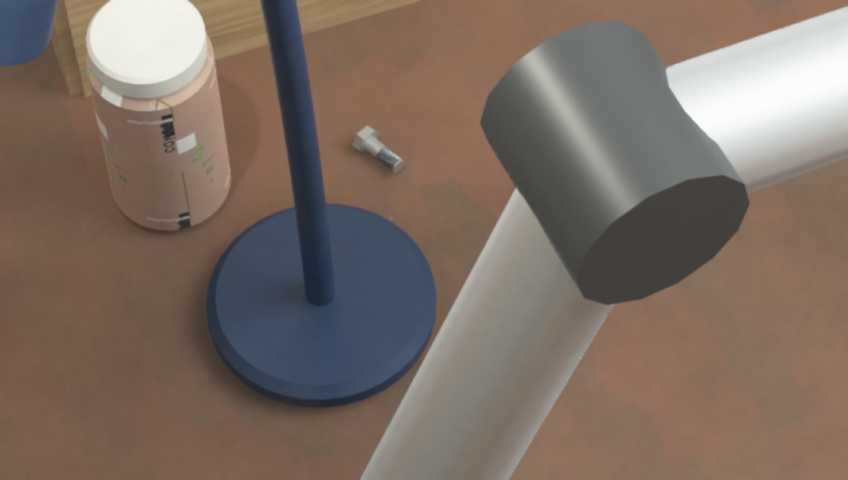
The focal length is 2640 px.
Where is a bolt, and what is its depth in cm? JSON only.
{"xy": [376, 148], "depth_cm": 133.0}
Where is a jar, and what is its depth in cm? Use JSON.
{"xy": [158, 111], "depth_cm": 122.7}
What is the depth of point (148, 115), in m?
1.23
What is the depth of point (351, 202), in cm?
132.5
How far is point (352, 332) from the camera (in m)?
1.26
